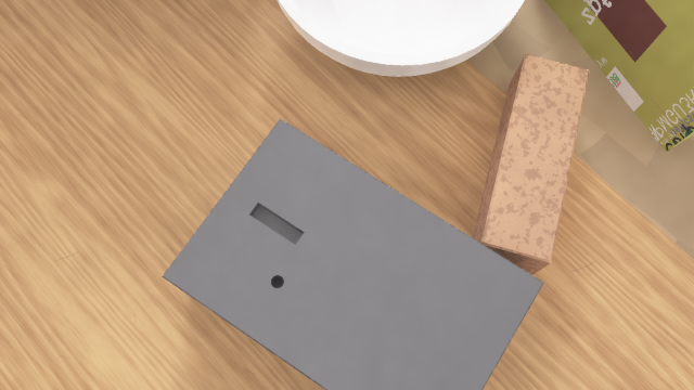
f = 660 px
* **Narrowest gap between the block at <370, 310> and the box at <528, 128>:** 5 mm
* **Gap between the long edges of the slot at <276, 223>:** 6 mm
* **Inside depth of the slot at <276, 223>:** 5 mm
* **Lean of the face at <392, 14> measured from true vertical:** 90 degrees
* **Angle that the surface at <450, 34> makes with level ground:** 41 degrees
